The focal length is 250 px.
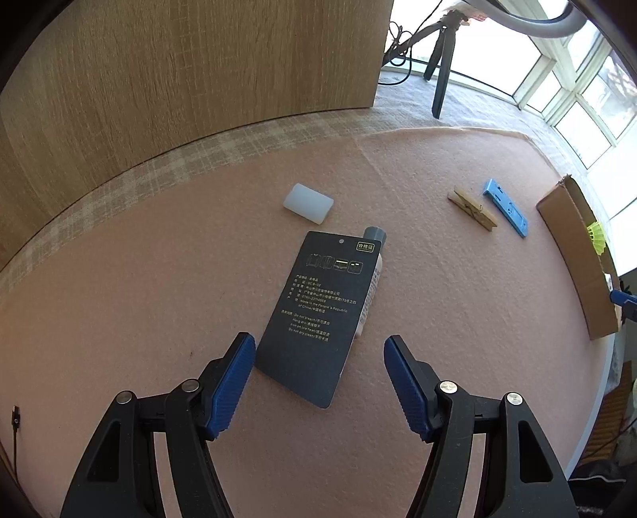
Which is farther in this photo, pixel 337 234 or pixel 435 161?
pixel 435 161

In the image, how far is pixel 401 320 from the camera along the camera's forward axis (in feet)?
0.492

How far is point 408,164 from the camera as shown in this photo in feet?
0.687

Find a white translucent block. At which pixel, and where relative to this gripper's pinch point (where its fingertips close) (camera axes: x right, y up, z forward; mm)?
[309,203], offset (-7, 79, 26)

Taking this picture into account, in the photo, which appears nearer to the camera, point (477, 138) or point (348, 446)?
point (348, 446)

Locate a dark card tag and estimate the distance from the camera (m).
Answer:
(315, 315), 0.130 m

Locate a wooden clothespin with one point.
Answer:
(473,209)

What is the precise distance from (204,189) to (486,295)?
24.1 centimetres

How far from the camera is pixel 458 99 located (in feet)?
1.144

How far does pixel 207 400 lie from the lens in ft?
0.221

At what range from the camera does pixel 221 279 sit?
139 millimetres

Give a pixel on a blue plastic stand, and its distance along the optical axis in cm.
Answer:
(506, 207), 21.6 cm

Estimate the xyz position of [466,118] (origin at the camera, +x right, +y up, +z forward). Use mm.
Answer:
(258, 268, 310)

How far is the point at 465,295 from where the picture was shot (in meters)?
0.167

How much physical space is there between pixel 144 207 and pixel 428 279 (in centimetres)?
21.9

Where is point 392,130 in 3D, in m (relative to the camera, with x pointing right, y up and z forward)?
(0.078, 0.152, 0.223)

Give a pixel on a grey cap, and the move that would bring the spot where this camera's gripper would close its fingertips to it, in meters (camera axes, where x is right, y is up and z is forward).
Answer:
[376,234], offset (0.037, 0.059, 0.023)

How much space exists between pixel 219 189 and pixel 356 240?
0.105m

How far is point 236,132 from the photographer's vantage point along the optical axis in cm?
18.8

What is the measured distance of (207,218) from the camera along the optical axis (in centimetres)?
15.2

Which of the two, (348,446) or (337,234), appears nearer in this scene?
(348,446)

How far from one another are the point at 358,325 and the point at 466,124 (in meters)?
0.389
